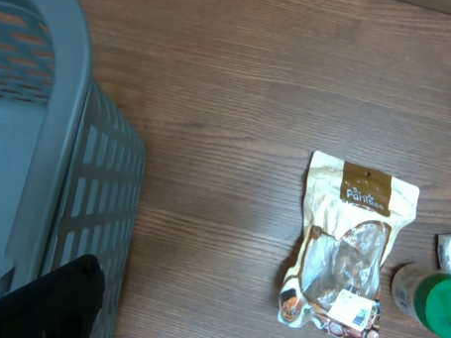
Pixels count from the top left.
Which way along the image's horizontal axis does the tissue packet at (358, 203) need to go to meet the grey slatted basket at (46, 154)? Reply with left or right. left
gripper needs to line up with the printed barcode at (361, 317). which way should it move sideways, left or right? right
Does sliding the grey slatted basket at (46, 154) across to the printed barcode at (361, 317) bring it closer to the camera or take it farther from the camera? farther
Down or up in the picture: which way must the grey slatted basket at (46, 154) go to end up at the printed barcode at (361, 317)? down
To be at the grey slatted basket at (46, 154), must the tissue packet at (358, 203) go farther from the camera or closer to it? closer
